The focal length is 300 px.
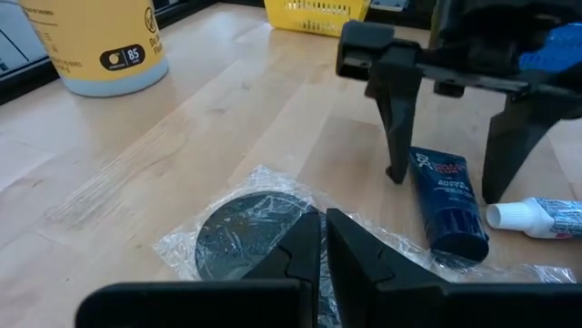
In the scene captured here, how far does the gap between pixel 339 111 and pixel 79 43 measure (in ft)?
0.792

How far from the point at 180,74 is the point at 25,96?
6.04 inches

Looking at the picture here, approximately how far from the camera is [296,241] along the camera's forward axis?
7.8 centimetres

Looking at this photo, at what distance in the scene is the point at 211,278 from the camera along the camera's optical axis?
6.02 inches

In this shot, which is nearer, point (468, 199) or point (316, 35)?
point (468, 199)

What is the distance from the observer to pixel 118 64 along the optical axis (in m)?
0.280

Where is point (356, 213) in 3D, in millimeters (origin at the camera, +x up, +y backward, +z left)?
(-30, -193, -42)

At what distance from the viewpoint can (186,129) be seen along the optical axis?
0.847 ft

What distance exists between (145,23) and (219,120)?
12.7 centimetres

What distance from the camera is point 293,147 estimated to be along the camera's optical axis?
0.795ft

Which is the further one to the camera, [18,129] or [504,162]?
[18,129]

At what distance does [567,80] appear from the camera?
187 millimetres

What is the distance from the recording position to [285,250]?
0.073 metres

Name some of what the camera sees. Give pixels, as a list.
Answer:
- clear wrap [272, 197]

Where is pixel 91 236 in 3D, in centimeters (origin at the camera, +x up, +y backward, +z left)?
(-4.2, -17.8, 12.3)

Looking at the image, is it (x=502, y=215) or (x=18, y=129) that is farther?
(x=18, y=129)

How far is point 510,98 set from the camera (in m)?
0.208

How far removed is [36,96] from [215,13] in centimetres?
30.5
